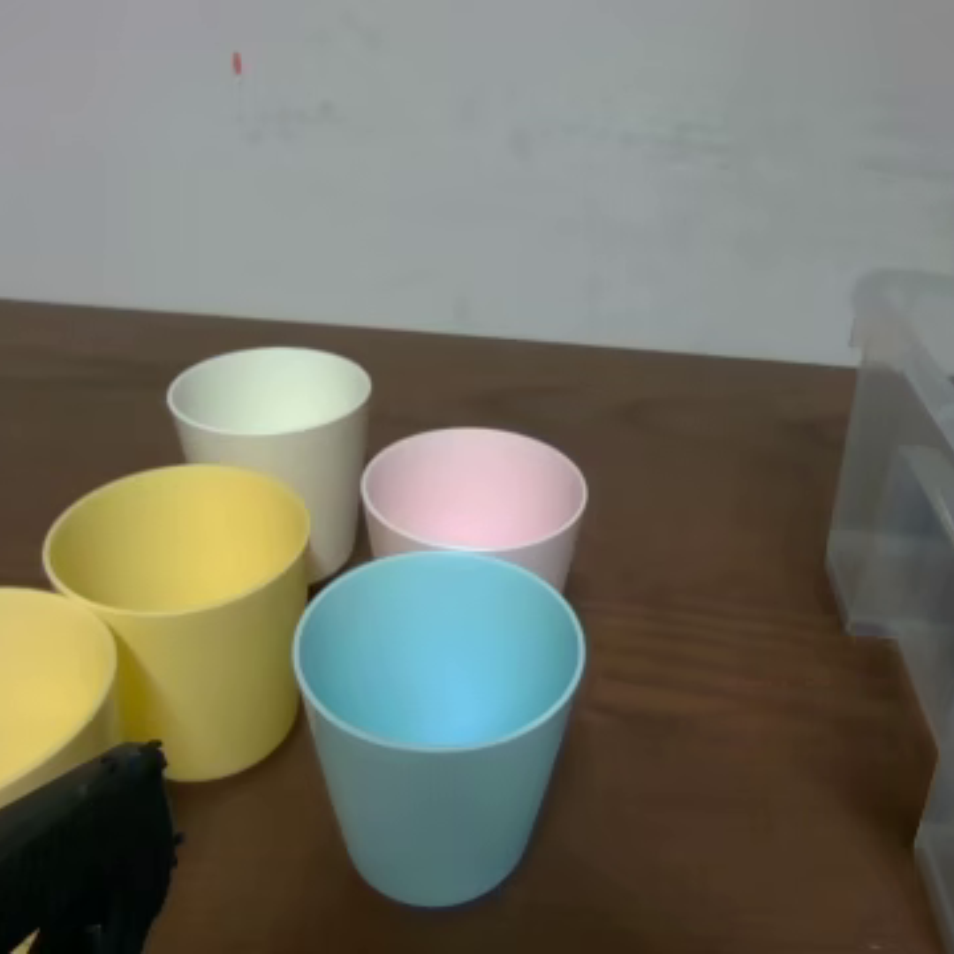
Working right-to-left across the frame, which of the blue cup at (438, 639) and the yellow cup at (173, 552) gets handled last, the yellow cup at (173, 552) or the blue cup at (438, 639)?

the yellow cup

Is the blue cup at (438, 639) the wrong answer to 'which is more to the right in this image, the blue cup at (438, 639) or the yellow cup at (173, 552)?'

no

